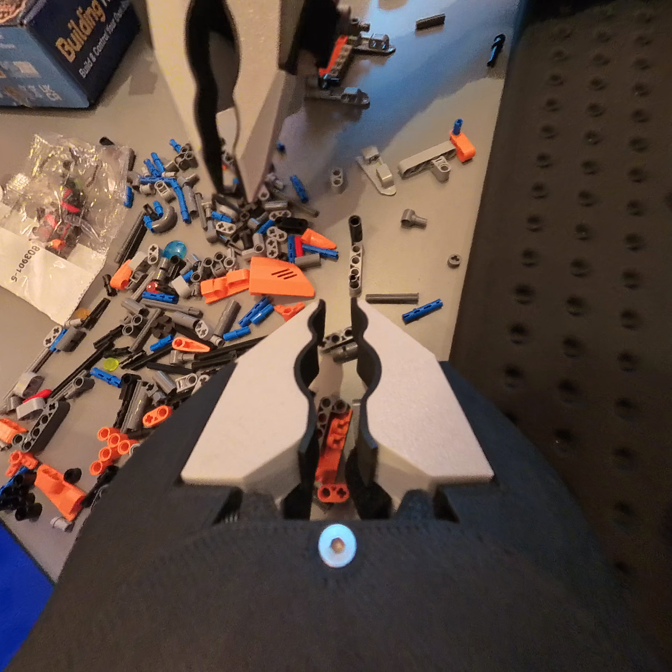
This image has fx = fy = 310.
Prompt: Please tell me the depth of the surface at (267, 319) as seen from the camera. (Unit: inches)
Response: 7.5 in.

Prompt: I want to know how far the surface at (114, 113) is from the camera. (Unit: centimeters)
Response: 26.9 cm.

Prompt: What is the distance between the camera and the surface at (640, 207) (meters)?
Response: 0.159 m.

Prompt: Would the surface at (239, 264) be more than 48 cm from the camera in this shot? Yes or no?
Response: No.

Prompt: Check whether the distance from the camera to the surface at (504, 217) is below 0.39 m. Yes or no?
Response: Yes.

